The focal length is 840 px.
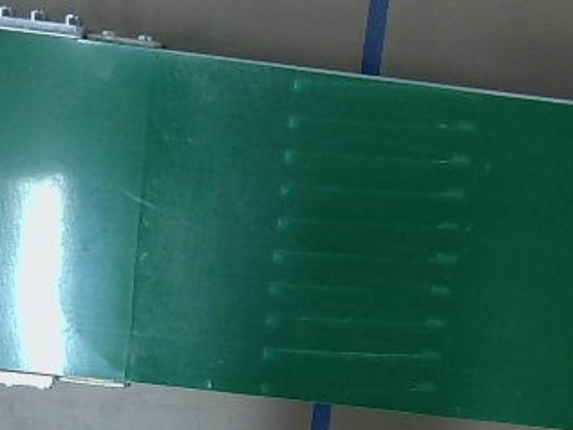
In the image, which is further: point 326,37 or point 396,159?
point 326,37

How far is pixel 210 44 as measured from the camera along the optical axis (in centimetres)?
43.3

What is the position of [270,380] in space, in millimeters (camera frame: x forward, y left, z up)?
(380, 7, -76)

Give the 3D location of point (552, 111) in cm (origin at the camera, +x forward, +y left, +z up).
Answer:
(37.6, -11.7, 4.6)

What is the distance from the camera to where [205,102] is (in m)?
0.369

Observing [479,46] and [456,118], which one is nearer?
[456,118]

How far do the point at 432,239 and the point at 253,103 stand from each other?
3.96 inches

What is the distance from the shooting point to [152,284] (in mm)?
376

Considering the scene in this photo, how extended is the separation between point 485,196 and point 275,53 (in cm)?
13.3

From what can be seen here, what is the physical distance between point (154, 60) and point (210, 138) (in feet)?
0.134

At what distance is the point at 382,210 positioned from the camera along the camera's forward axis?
0.377 meters

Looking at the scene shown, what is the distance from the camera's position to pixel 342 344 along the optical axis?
381 mm

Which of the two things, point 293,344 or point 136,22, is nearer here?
point 293,344

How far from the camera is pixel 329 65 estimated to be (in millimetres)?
437

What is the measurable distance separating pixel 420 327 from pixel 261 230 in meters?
0.086

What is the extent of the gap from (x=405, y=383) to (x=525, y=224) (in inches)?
3.56

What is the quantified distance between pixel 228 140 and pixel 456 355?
0.143 metres

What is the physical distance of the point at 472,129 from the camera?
375 millimetres

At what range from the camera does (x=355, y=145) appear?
0.373 metres

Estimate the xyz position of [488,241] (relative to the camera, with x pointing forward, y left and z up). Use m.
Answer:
(0.381, -0.092, -0.012)

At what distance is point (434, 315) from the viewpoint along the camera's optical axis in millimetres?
382
